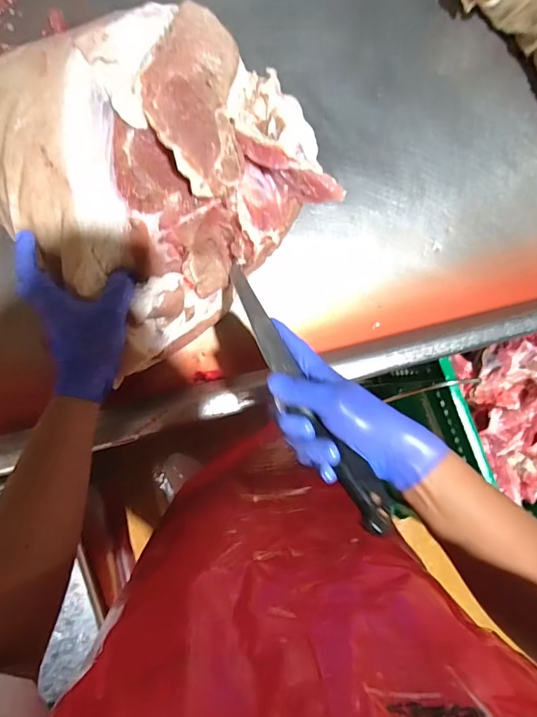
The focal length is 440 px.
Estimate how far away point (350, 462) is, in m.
0.391
